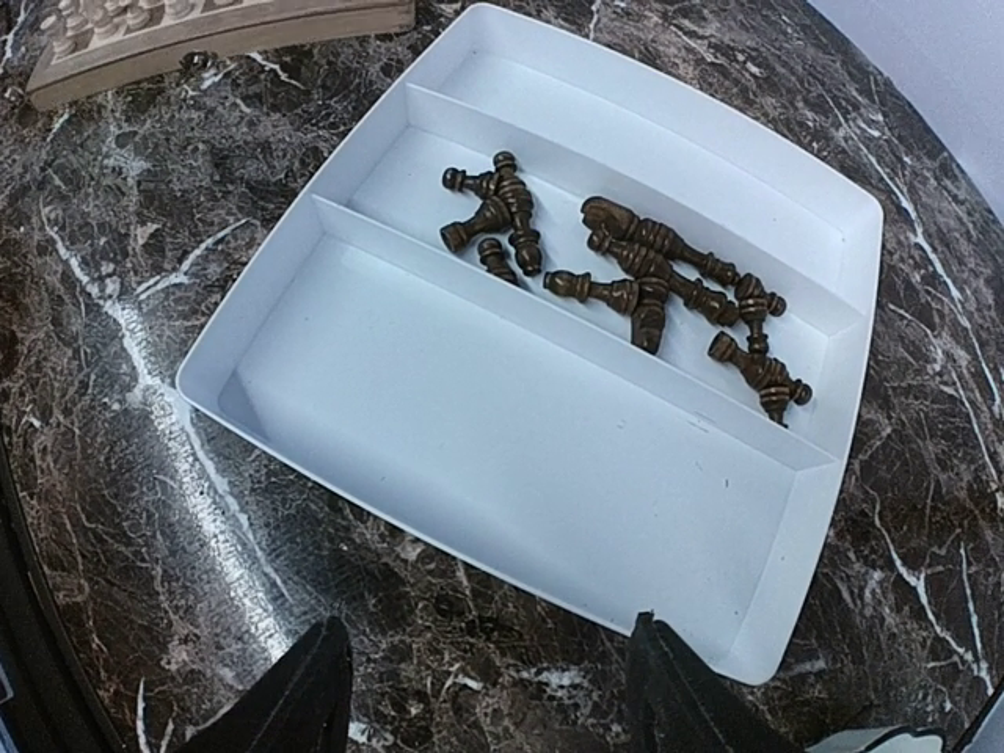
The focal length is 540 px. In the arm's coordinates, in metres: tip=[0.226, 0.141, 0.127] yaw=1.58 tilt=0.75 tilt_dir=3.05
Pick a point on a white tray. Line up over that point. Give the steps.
White tray: pixel (622, 482)
Spot straight below the gripper: (463, 591)
Gap right in the picture ~ 0.066 m
Gap up in the picture ~ 0.045 m
Picture right, in the arm's axes = (cos(yaw), sin(yaw)) = (cos(1.58), sin(1.58)) = (-0.009, 1.000)
Picture up, in the arm's axes = (-sin(yaw), cos(yaw)) = (-1.000, -0.009)
Move = gap right * picture right + gap up * picture up = 0.066 * (-0.009, 1.000) + 0.045 * (-1.000, -0.009) = (-0.046, 0.066) m
Goal = tip + move = (0.226, 0.141) + (-0.046, 0.066) = (0.180, 0.207) m
Distance to move = sqrt((-0.046)**2 + 0.066**2) = 0.080 m
Lined up before the move (within 0.02 m)? 0.080 >= 0.02, so no
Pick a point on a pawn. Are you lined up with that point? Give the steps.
Pawn: pixel (490, 218)
Spot straight below the gripper: (463, 591)
Gap right in the picture ~ 0.011 m
Gap up in the picture ~ 0.165 m
Picture right, in the arm's axes = (cos(yaw), sin(yaw)) = (cos(1.58), sin(1.58)) = (-0.009, 1.000)
Picture up, in the arm's axes = (-sin(yaw), cos(yaw)) = (-1.000, -0.009)
Move = gap right * picture right + gap up * picture up = 0.011 * (-0.009, 1.000) + 0.165 * (-1.000, -0.009) = (-0.165, 0.010) m
Goal = tip + move = (0.226, 0.141) + (-0.165, 0.010) = (0.061, 0.151) m
Distance to move = sqrt((-0.165)**2 + 0.010**2) = 0.165 m
Lined up (within 0.02 m)? 0.165 >= 0.02, so no
